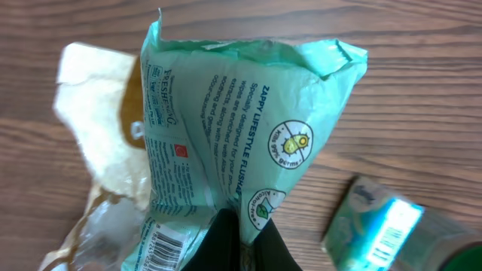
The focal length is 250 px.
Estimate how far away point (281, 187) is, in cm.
6.9
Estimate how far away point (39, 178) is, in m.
0.194
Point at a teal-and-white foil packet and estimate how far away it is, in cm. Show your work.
Location: (377, 217)
Opposite edges: (336, 214), (399, 249)
Size in the image = sqrt((399 - 336)^2 + (249 - 214)^2) = 72 px
True size ≈ 5.2 cm
Depth = focal length * true size / size in the image = 250 * 5.2 / 72 = 18.1 cm
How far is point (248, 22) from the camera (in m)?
0.188
